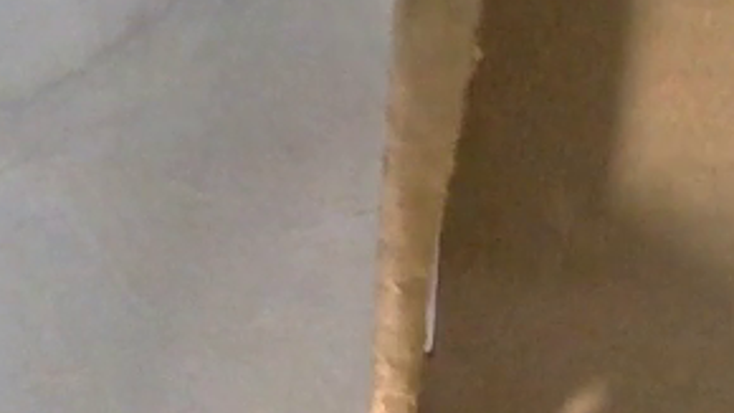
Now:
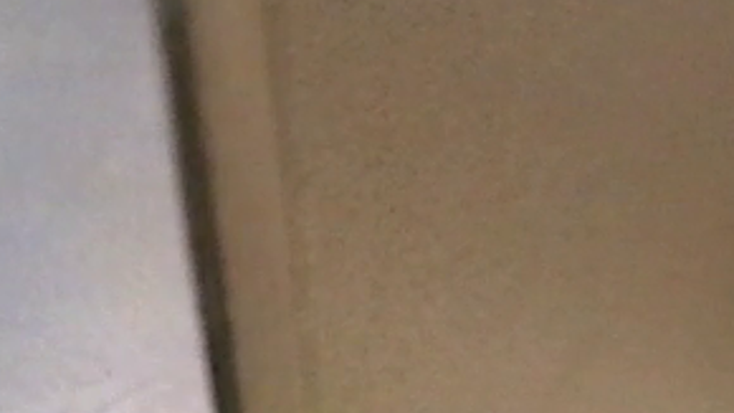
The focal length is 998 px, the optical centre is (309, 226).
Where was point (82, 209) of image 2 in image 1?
[233, 366]
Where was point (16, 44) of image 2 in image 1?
[172, 197]
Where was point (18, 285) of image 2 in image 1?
out of view
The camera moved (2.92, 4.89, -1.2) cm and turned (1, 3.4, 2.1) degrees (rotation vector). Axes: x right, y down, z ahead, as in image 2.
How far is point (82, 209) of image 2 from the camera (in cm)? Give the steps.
Match in image 1: (233, 366)
Lens distortion: small
Without the rotation = (233, 366) rotated by (-1, -3.4, -2.1) degrees = (178, 389)
Shift in y = 389 - 209 = 180 px
Pixels from centre = 389 - 226 = 163 px
Depth = (focal length * move down - pixels from centre * move ahead) / shift = (998 * 4.89 - 163 * (-1.2)) / 180 = (4880.22 - (-195.6)) / 180 = 5075.82 / 180 = 28.2 cm
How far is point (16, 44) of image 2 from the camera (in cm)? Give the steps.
Match in image 1: (172, 197)
Lens distortion: small
Without the rotation = (172, 197) rotated by (-1, -3.4, -2.1) degrees = (110, 220)
Shift in y = 220 - 44 = 176 px
Pixels from centre = 220 - 226 = -6 px
Depth = (focal length * move down - pixels from centre * move ahead) / shift = (998 * 4.89 - (-6) * (-1.2)) / 176 = (4880.22 - 7.2) / 176 = 4873.02 / 176 = 27.7 cm
